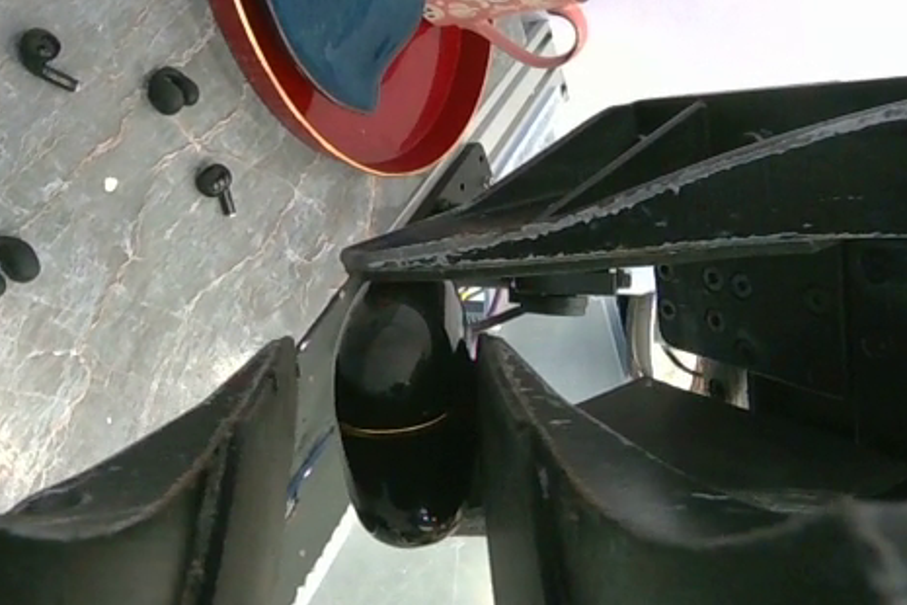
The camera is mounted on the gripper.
> Relative to the C-shaped earbud located at column 14, row 254, is a rightward gripper move in the camera view a move toward or away from it?
A. toward B. away from
B. away from
> After turning the picture upside down, would the C-shaped earbud located at column 14, row 254 end up nearer the top edge than the small earbud located at column 39, row 49?
A. no B. yes
B. yes
